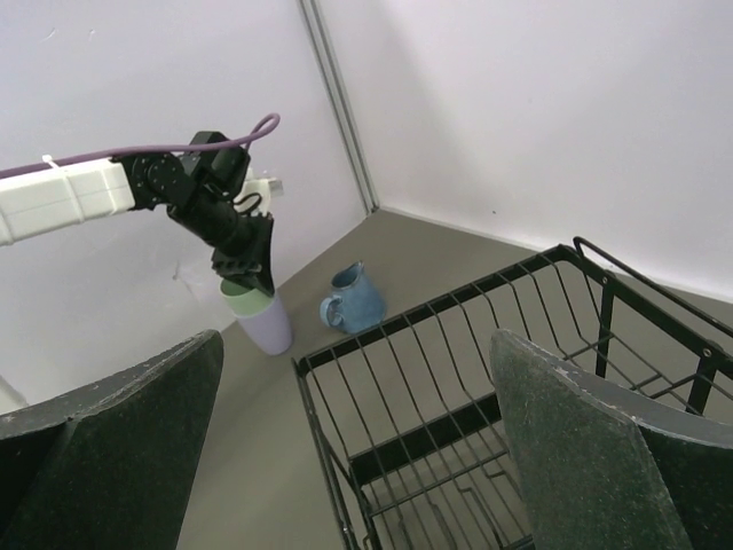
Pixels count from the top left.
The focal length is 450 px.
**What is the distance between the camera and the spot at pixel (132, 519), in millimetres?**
91 mm

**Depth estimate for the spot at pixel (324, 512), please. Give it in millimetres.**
529 mm

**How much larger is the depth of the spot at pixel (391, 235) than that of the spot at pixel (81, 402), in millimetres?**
872 mm

